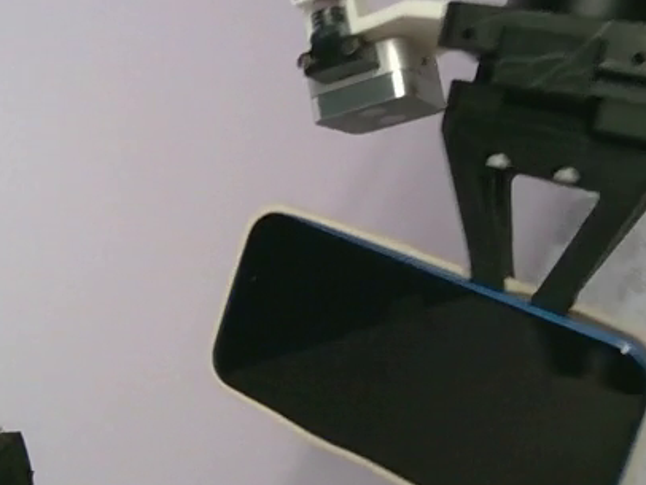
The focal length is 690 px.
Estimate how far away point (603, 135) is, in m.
0.185
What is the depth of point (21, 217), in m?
0.424
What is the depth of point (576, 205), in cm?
65.2
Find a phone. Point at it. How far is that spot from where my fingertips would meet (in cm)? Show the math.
Where the fingertips would meet: at (350, 463), depth ≈ 9.5 cm
Phone: at (424, 391), depth ≈ 22.6 cm
Forward = object depth - fingertip depth = 22.6 - 9.5 = 13.1 cm
Right of the fingertips ≈ 2.7 cm
Down from the fingertips ≈ 2.4 cm
Total distance = sqrt(forward^2 + right^2 + down^2) = sqrt(13.1^2 + 2.7^2 + 2.4^2) = 13.6 cm
